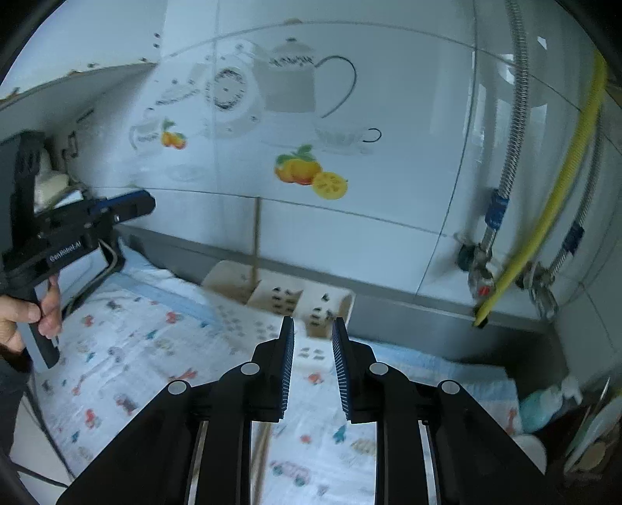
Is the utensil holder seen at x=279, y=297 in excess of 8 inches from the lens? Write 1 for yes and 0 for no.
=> 1
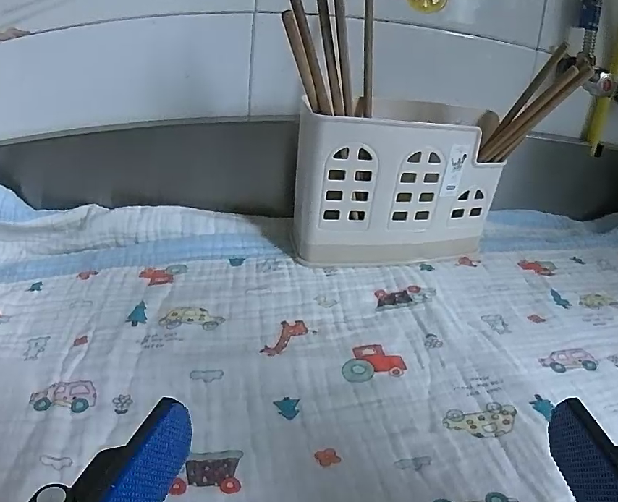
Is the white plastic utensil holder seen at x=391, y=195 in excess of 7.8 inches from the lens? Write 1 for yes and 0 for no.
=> 1
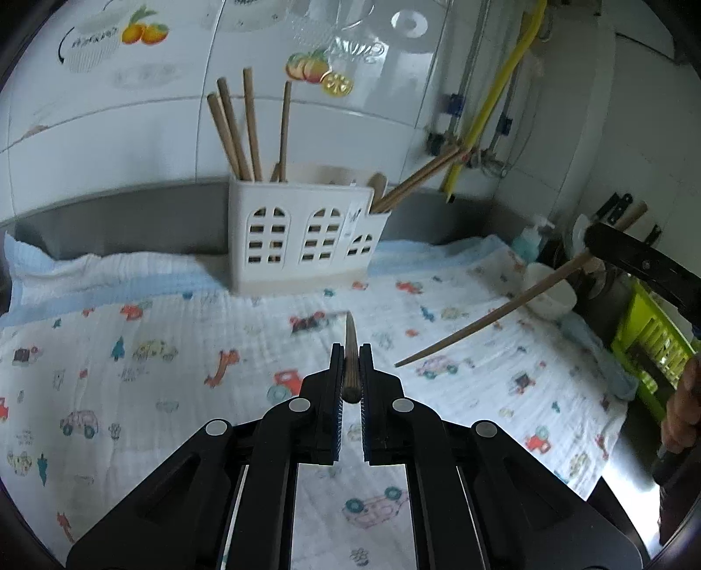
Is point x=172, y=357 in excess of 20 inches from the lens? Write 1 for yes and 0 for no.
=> 0
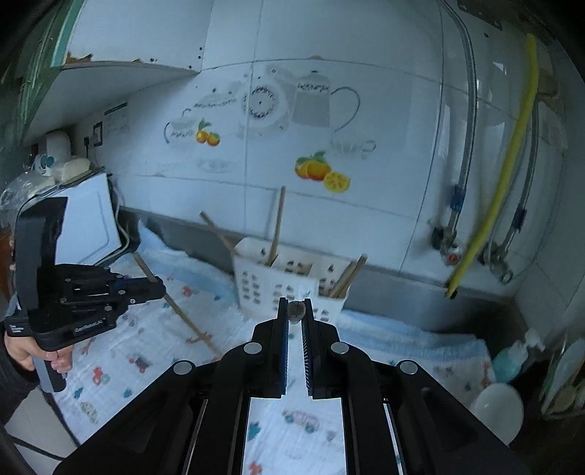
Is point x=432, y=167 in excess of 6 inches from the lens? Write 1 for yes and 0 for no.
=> 1
